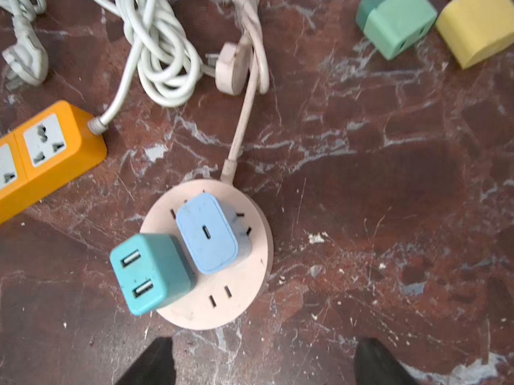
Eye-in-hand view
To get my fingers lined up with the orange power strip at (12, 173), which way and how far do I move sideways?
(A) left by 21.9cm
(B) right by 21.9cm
A

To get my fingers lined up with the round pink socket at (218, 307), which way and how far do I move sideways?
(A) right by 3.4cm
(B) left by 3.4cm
B

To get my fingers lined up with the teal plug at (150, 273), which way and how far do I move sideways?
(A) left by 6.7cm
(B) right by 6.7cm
A

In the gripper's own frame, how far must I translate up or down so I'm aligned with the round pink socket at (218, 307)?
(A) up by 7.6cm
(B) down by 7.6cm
B

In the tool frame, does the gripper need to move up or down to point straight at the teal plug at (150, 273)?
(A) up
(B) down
B

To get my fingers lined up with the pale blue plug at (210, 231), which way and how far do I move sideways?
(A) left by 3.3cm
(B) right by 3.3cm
A

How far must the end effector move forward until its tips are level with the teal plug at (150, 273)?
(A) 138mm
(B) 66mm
B

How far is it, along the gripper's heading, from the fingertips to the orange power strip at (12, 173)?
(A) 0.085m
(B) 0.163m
B

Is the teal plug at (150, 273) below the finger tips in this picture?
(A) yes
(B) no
B

